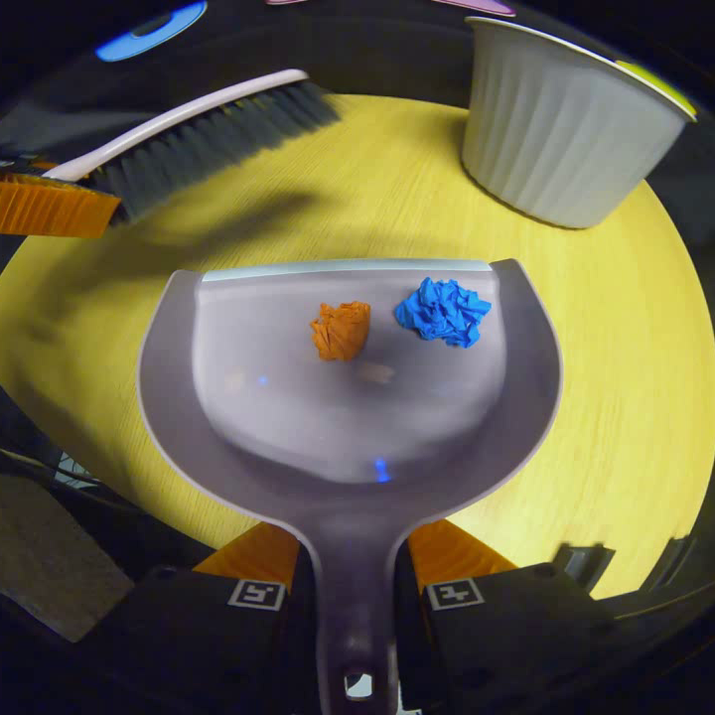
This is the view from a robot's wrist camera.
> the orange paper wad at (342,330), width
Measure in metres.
approx. 0.032 metres
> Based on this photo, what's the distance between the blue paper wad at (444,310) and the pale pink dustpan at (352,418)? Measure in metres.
approx. 0.084 metres
